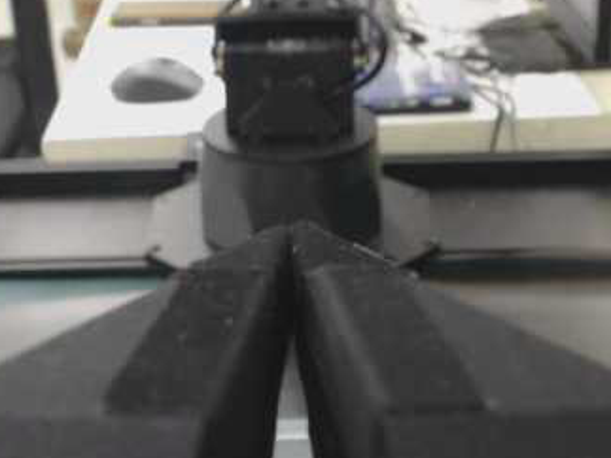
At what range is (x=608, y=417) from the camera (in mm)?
84

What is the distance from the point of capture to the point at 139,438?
0.271 feet

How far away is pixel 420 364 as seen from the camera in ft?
0.32

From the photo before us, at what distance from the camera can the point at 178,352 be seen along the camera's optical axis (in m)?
0.10

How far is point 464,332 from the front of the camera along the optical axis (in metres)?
0.11

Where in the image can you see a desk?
[558, 97]

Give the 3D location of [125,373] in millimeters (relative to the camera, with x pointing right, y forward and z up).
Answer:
(-14, 95, -11)

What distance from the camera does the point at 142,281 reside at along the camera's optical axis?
776 mm

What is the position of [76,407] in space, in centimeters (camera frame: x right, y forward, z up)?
(-1.6, 8.7, -1.3)

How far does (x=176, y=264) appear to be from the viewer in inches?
29.81

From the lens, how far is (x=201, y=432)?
8.5 centimetres
